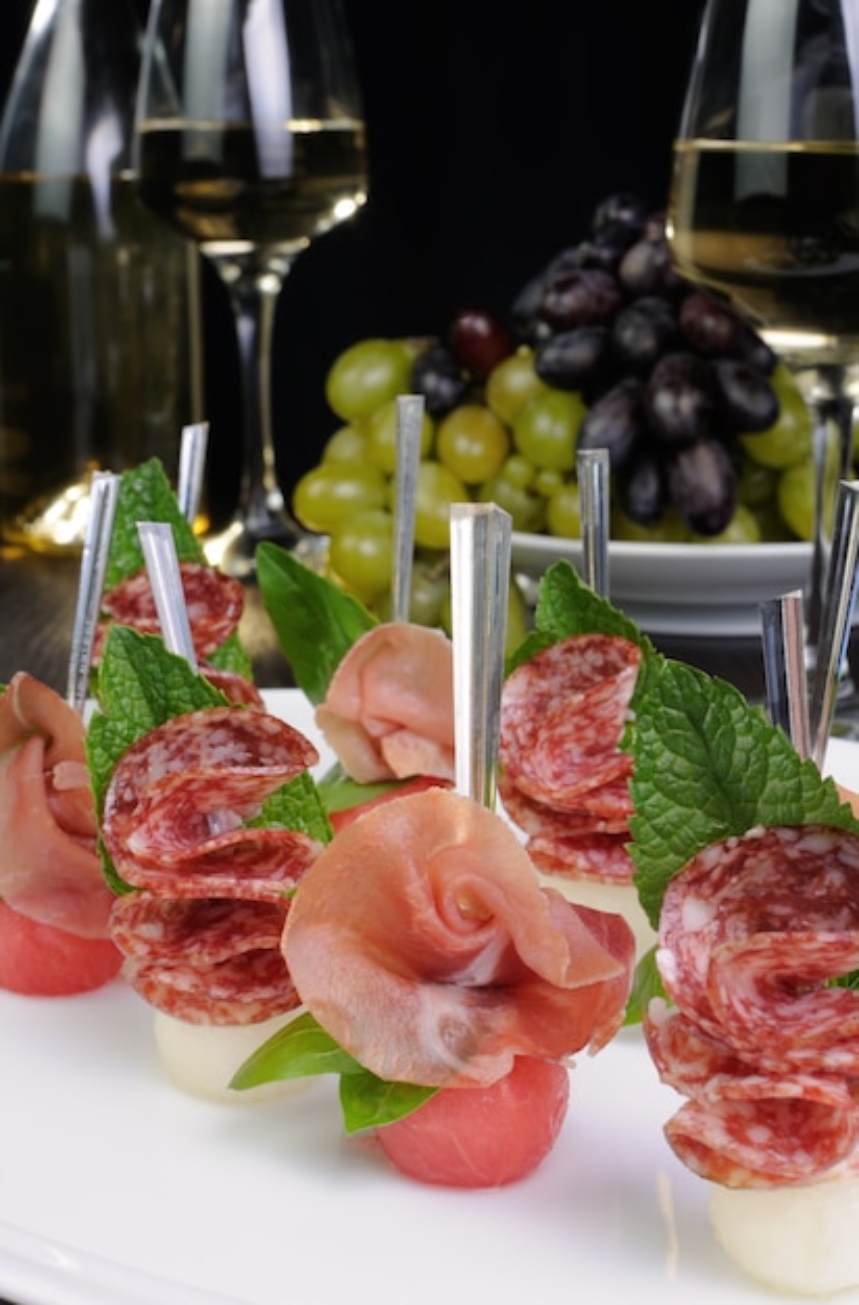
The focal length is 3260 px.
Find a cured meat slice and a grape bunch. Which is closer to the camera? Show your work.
Cured meat slice: pixel (451, 947), depth ≈ 48.0 cm
Grape bunch: pixel (563, 403), depth ≈ 88.8 cm
Depths: 48.0 < 88.8
Answer: cured meat slice
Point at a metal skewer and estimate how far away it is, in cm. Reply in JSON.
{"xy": [478, 641], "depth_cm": 48.4}
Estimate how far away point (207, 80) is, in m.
0.949
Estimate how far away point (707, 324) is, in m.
0.870
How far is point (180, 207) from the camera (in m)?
0.951
